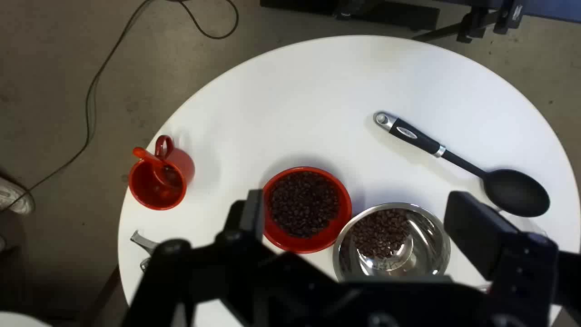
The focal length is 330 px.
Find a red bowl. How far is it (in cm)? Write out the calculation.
Location: (302, 244)
Edge pixels: (306, 167), (308, 253)
Apparent size = √((308 − 306)² + (253 − 167)²) = 86 px
Physical size ≈ 15.3 cm
Depth = focal length × physical size / apparent size = 330 × 15.3 / 86 = 58.7 cm
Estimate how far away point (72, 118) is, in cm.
135.2
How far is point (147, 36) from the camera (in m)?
1.25
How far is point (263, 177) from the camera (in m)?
0.60
